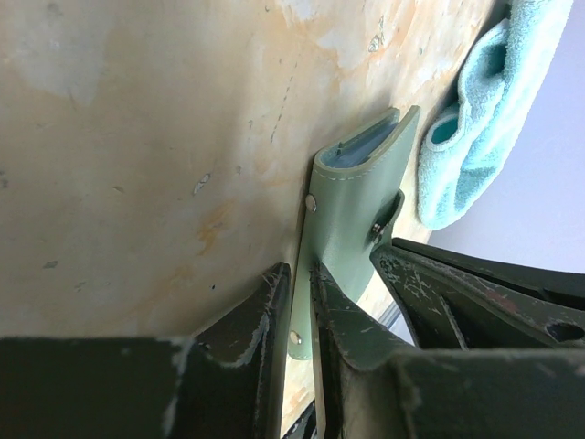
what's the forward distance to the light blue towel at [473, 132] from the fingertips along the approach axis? ~140 millimetres
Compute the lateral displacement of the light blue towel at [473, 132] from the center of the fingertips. 122 millimetres right
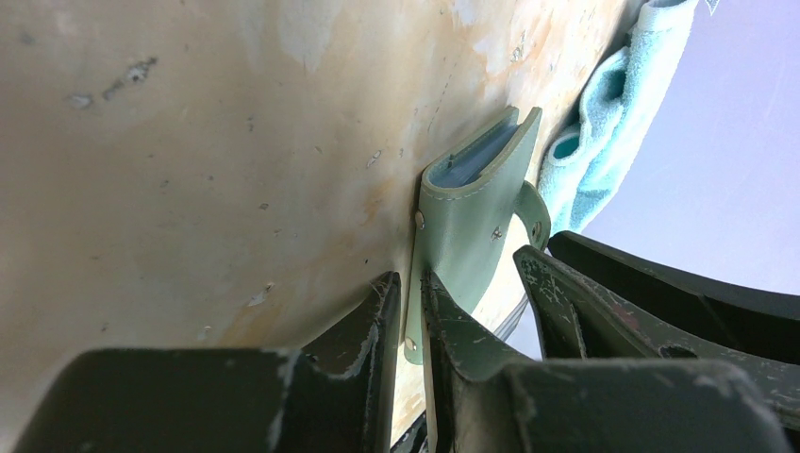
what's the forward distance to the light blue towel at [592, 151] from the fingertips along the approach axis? ~147 millimetres
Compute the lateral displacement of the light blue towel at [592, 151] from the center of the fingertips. 133 millimetres right
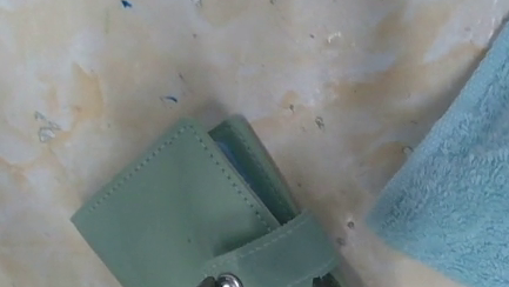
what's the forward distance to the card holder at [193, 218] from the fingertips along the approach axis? ~32 millimetres
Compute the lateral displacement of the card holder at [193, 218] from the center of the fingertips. 27 millimetres left
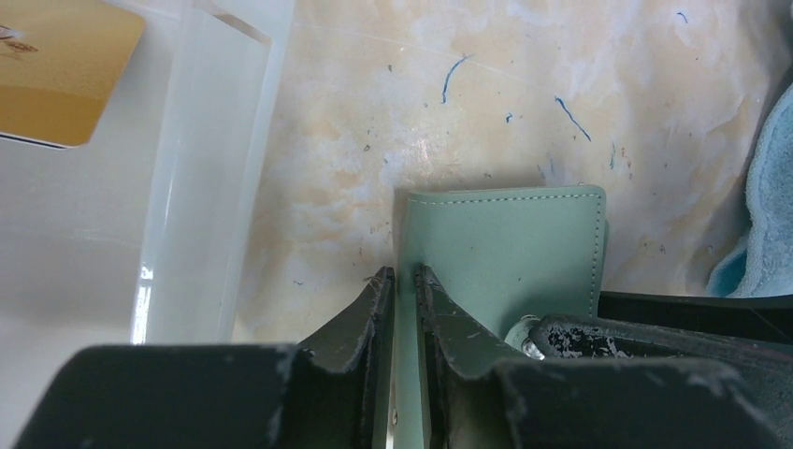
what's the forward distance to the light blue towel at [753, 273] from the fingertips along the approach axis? ~16 millimetres
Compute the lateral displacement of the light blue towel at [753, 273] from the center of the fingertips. 155 millimetres right
